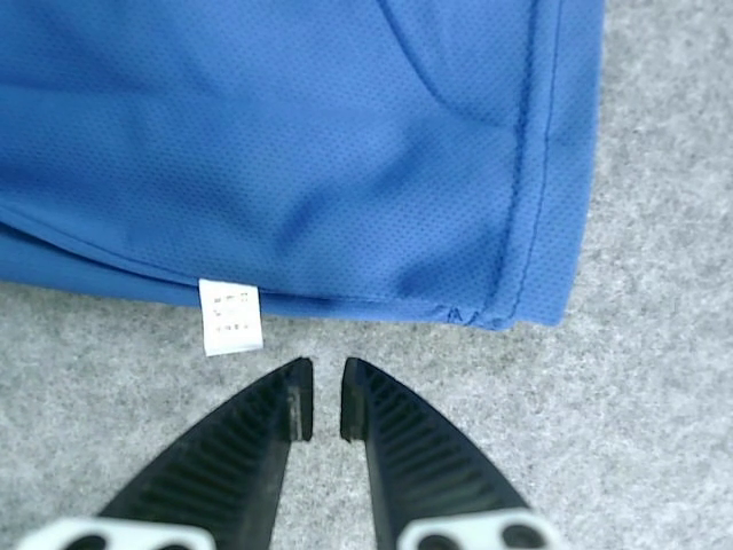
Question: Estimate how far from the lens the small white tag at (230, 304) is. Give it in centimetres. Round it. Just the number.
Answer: 13

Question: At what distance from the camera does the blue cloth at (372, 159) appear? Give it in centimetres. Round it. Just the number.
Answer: 13

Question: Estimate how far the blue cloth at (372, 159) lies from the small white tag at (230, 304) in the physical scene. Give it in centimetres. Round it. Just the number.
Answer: 5

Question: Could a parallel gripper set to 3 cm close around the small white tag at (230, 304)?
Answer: yes

